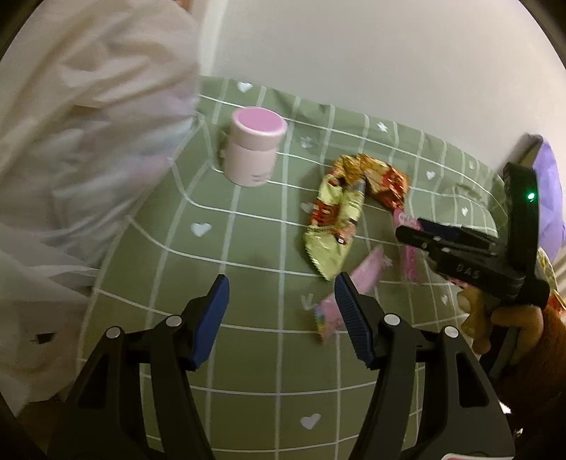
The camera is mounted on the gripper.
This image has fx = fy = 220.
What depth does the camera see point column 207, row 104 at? Looks like 20.4 centimetres.
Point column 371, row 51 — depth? Maybe 18.1 centimetres.
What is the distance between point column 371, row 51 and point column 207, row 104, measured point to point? Close to 20.6 centimetres.
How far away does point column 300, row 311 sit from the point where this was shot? 16.0 centimetres or so.
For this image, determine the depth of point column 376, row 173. I'd estimate 25.4 centimetres.
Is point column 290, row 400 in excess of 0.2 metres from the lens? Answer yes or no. No.
